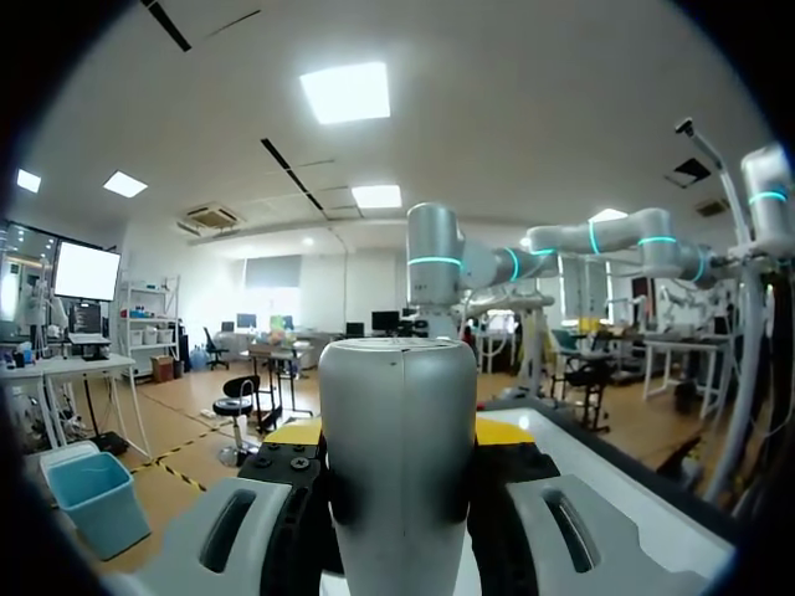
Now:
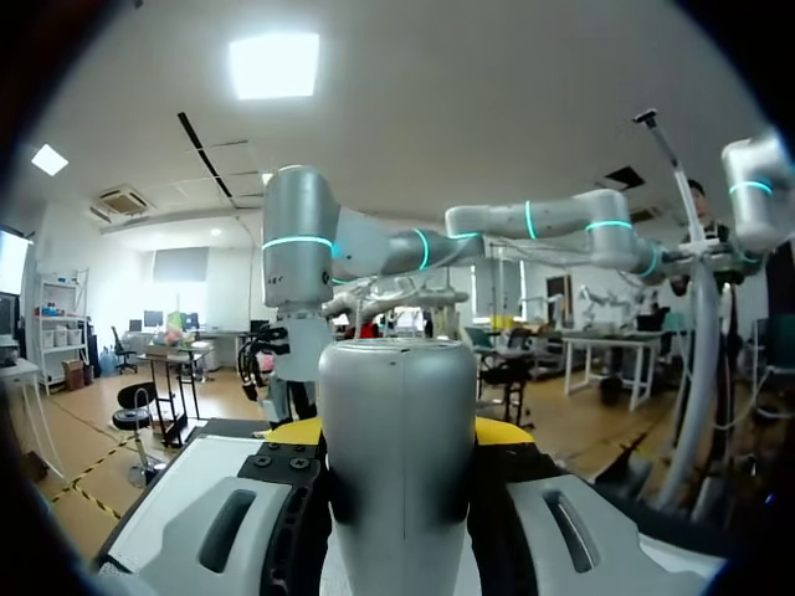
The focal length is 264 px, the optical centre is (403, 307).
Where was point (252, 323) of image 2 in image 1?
[348, 325]
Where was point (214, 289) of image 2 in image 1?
[308, 294]
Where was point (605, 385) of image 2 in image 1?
[680, 391]
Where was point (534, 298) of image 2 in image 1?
[620, 300]
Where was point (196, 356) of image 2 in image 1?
[299, 355]
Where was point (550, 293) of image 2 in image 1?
[635, 294]
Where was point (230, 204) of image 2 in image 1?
[322, 216]
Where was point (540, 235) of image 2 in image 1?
[603, 250]
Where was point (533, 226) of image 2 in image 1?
[596, 243]
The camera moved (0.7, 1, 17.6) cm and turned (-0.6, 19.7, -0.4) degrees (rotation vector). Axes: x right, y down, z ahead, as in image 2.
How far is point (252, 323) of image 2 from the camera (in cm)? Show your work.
Same point in image 1: (348, 325)
Lens distortion: too large to triangulate
Depth by eye ≈ 402.8 cm
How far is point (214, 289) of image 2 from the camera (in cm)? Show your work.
Same point in image 1: (308, 294)
Lens distortion: too large to triangulate
Depth by eye ≈ 383.5 cm
